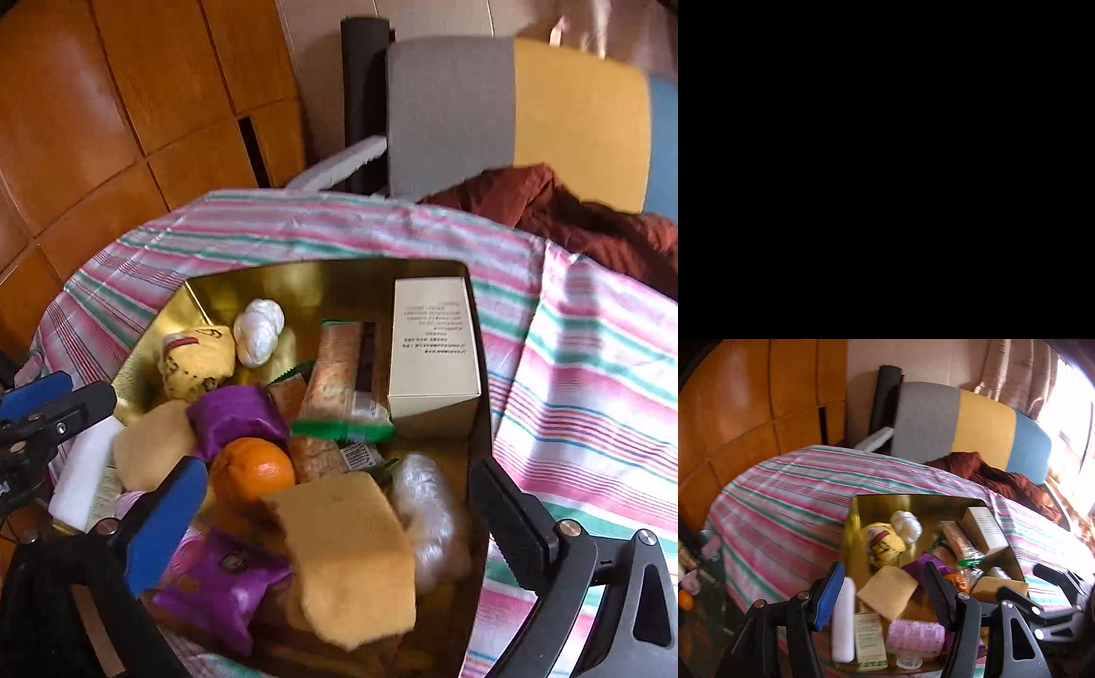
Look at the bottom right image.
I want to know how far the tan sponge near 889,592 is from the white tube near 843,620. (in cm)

~6.4 cm

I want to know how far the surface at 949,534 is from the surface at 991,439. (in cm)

~84.5 cm

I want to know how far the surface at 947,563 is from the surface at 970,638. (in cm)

~18.9 cm

